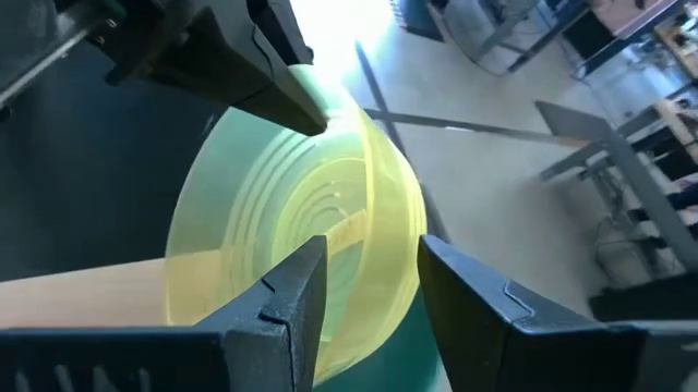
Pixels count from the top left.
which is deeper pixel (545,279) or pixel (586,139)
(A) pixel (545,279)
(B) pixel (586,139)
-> (B)
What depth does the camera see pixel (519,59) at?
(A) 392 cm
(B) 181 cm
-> (A)
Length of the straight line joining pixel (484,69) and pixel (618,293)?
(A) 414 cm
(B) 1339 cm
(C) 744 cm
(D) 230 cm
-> (D)
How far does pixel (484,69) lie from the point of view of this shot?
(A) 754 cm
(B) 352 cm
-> (B)
